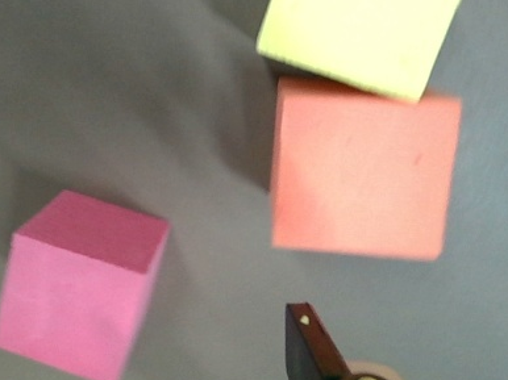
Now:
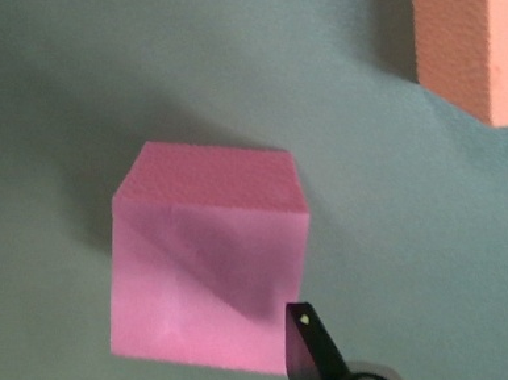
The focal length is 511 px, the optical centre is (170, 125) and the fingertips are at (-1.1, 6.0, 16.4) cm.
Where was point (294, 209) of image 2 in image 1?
[138, 270]
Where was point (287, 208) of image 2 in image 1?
[134, 268]
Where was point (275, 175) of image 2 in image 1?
[143, 239]
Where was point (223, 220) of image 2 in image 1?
[87, 266]
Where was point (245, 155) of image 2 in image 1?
[132, 218]
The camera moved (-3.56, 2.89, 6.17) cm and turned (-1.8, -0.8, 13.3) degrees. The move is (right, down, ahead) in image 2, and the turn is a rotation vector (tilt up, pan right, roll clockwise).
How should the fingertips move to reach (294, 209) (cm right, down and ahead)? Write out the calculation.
In image 1: (138, 270)
Lens distortion: small
With the camera's turn undone = (138, 270) rotated by (1.8, 0.8, -13.3) degrees = (177, 256)
Shift in x = 177 - 294 = -117 px
Pixels from centre = 177 - 170 = 7 px
Depth = (focal length * move right - pixels from centre * move ahead) / shift = (511 * (-3.56) - 7 * 6.17) / (-117) = (-1819.16 - 43.19) / (-117) = -1862.35 / (-117) = 15.9 cm
Right of the camera = (x - centre x) * depth / focal length = (294 - 170) * 15.9 / 511 = 3.9 cm
Down from the camera = (y - centre y) * depth / focal length = (209 - 125) * 15.9 / 511 = 2.6 cm
From the fingertips = (right, down, depth) - fingertips = (3.9, 2.6, 15.9) - (-1.1, 6.0, 16.4) = (5.0, -3.4, -0.5) cm
Between the fingers? no
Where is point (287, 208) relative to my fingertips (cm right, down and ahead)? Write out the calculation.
In image 1: (134, 268)
Lens distortion: small
With the camera's turn undone = (134, 268) rotated by (1.8, 0.8, -13.3) degrees = (173, 254)
Shift in x = 173 - 287 = -114 px
Pixels from centre = 173 - 170 = 3 px
Depth = (focal length * move right - pixels from centre * move ahead) / shift = (511 * (-3.56) - 3 * 6.17) / (-114) = (-1819.16 - 18.51) / (-114) = -1837.67 / (-114) = 16.1 cm
Right of the camera = (x - centre x) * depth / focal length = (287 - 170) * 16.1 / 511 = 3.7 cm
Down from the camera = (y - centre y) * depth / focal length = (208 - 125) * 16.1 / 511 = 2.6 cm
From the fingertips = (right, down, depth) - fingertips = (3.7, 2.6, 16.1) - (-1.1, 6.0, 16.4) = (4.8, -3.4, -0.3) cm
Between the fingers? no
